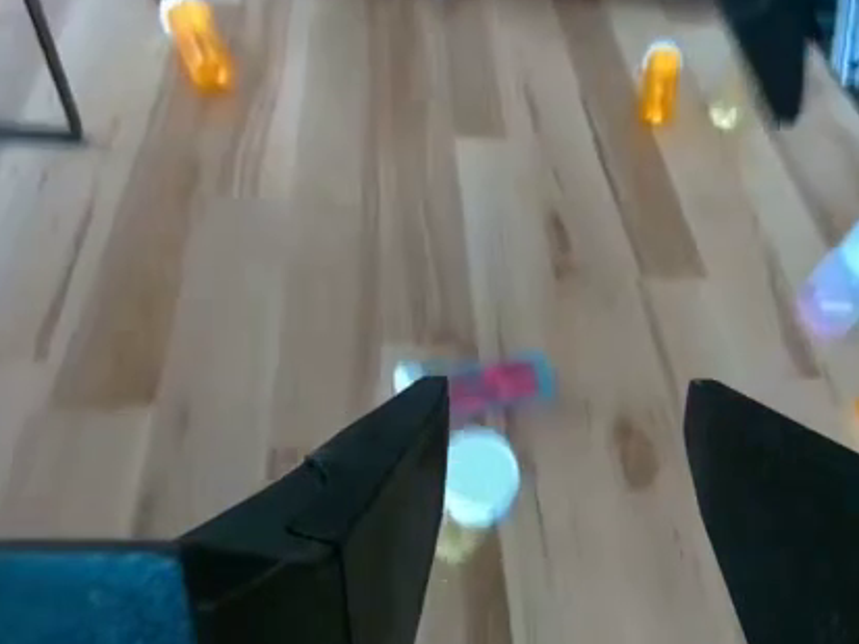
How far must the jaws travel forward to reach the level of the white cap at (483, 464), in m?
0.087
Is the white cap at (483, 464) left or right of the robot hand?
left
To aim at the white cap at (483, 464), must I shift up or down in what my camera sees?
down
